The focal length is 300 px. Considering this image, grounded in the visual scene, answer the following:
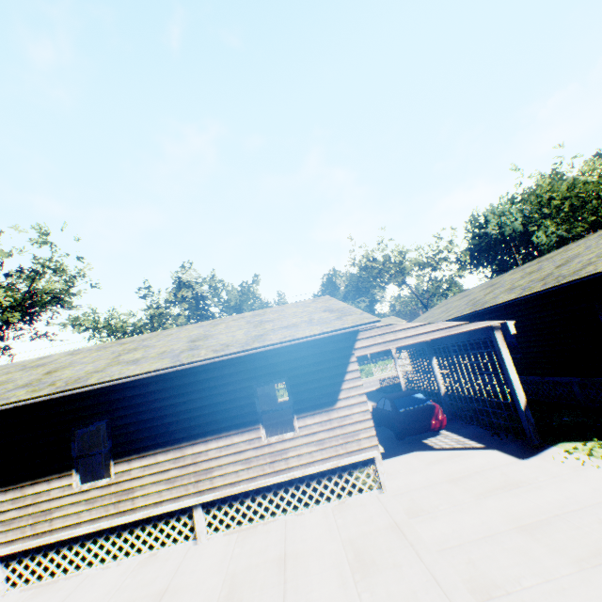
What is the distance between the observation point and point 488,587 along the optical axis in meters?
4.50

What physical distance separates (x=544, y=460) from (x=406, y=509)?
4.05 meters

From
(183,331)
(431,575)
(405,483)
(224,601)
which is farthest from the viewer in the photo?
(183,331)

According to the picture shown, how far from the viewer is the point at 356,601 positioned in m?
4.80

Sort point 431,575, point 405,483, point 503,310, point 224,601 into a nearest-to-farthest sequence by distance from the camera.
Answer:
1. point 431,575
2. point 224,601
3. point 405,483
4. point 503,310

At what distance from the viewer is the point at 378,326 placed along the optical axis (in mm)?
9172

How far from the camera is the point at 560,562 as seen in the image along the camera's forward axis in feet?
15.2

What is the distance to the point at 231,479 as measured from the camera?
808cm

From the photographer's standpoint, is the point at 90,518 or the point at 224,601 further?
the point at 90,518

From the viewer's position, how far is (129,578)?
6.90 meters

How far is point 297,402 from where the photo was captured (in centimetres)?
859

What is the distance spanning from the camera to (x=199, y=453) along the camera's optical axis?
8.19m

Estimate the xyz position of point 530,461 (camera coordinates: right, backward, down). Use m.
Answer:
(6.12, -8.05, 4.29)

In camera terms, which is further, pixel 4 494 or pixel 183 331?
pixel 183 331

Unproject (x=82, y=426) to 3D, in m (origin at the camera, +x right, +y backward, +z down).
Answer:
(-5.96, -8.20, 3.42)

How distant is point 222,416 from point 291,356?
2.51 m

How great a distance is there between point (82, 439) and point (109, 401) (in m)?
4.59

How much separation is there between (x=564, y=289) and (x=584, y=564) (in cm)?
961

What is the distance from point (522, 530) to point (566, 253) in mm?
13289

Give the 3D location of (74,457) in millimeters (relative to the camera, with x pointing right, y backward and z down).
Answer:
(-6042, -8039, 4183)

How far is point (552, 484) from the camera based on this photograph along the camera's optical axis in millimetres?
6734

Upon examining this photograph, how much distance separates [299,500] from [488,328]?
7.89m

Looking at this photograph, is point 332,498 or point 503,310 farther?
point 503,310
